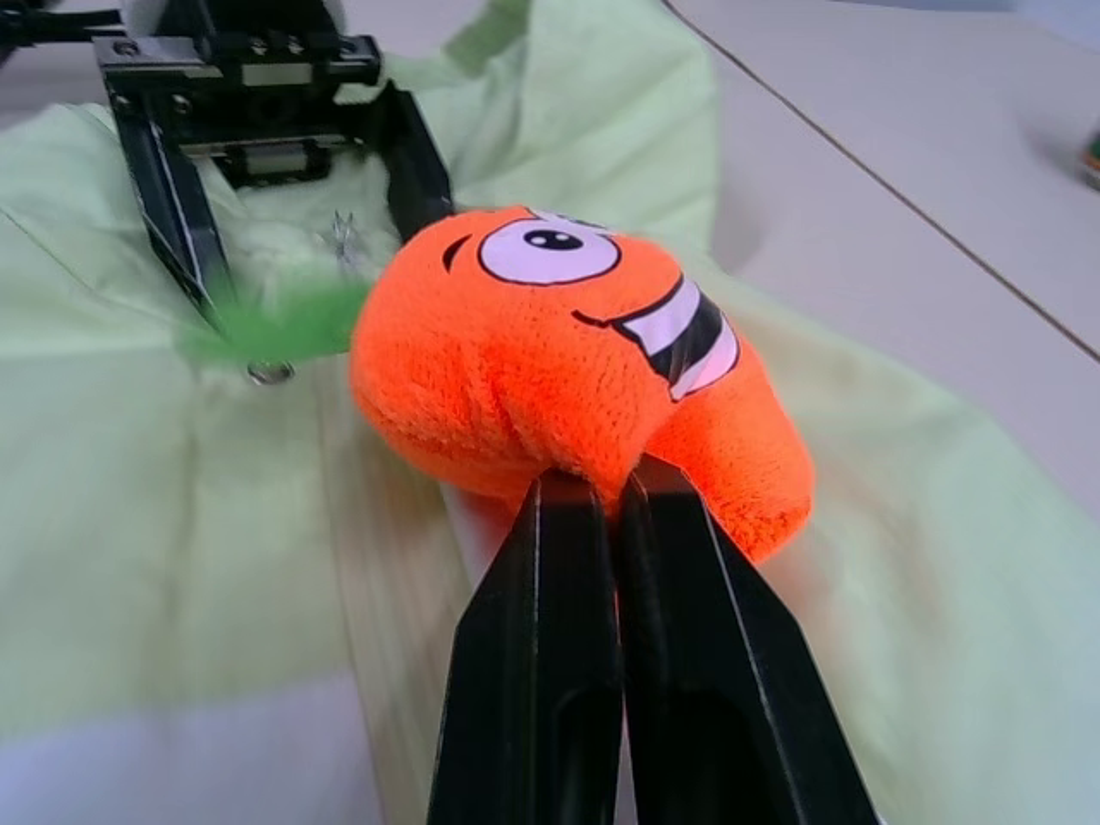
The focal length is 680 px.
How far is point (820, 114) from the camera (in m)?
0.35
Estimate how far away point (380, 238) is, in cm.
20.8
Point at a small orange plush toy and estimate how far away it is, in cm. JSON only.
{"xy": [528, 342], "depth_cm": 9.3}
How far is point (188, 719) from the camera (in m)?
0.10
